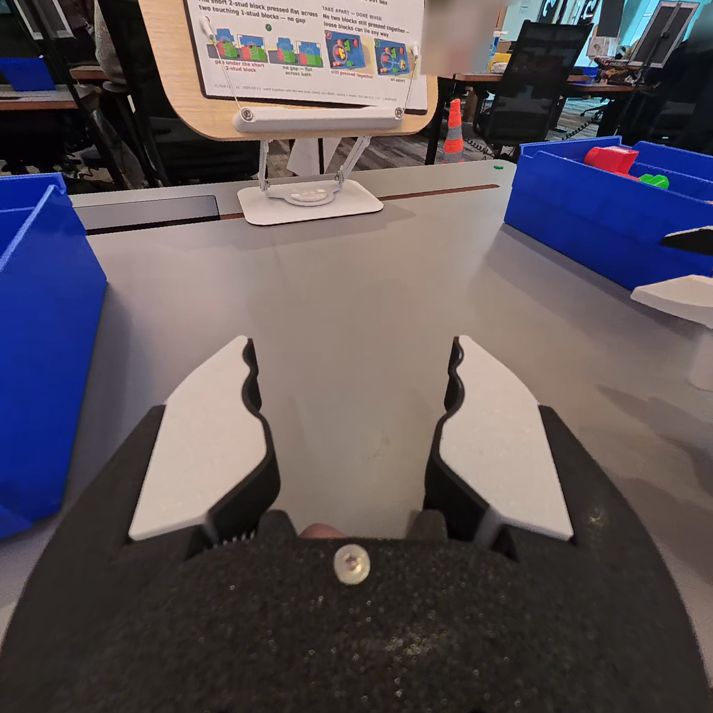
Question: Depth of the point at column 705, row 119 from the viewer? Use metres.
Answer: About 1.459 metres from the camera.

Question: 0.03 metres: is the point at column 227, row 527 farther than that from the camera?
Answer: yes

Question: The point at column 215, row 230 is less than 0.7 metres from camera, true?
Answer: yes

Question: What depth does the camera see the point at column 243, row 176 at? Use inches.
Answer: The camera is 60.0 inches from the point at column 243, row 176.

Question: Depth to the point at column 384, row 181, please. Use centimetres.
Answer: It's 60.5 centimetres away.

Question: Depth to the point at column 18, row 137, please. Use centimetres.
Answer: That's 169.3 centimetres.

